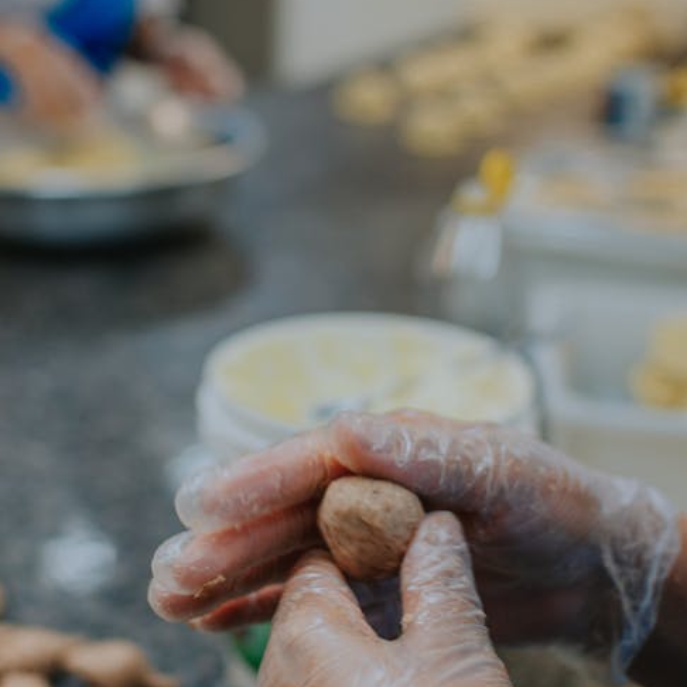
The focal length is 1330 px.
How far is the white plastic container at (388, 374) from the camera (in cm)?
113.2
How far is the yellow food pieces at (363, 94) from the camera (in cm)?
331.2
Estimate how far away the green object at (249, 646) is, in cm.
94.9
